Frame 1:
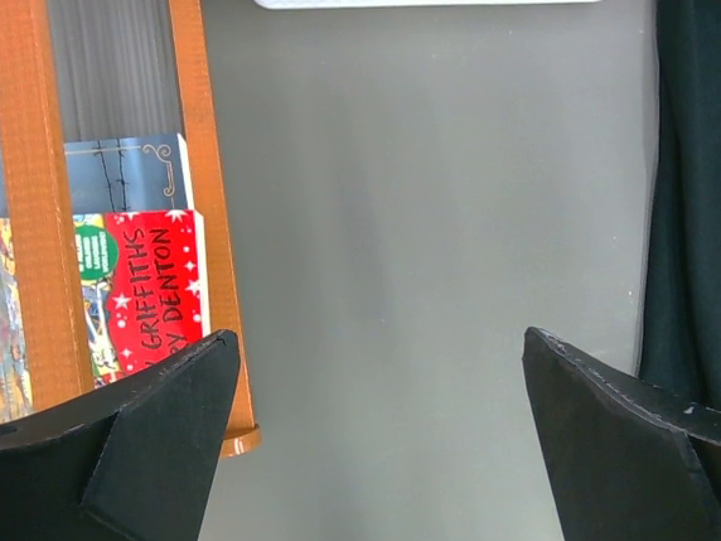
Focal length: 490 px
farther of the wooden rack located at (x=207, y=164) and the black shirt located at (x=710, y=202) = The black shirt
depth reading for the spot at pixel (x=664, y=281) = 37cm
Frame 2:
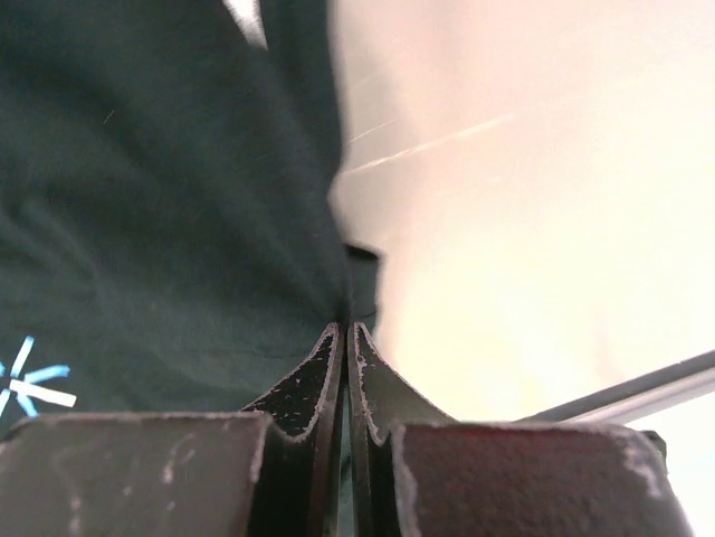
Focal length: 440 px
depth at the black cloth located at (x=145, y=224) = 17cm
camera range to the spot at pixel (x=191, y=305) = 19cm
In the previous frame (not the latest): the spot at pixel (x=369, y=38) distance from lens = 36cm
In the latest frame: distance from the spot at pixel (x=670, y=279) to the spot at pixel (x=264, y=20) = 24cm
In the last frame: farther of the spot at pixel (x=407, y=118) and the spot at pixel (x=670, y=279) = The spot at pixel (x=670, y=279)
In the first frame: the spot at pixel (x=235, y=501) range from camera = 34cm
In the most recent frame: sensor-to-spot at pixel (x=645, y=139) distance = 20cm
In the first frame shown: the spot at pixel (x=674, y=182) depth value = 38cm
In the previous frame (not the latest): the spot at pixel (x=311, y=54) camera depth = 36cm
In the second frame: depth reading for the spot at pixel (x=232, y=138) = 16cm
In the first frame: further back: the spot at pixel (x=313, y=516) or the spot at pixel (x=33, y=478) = The spot at pixel (x=313, y=516)
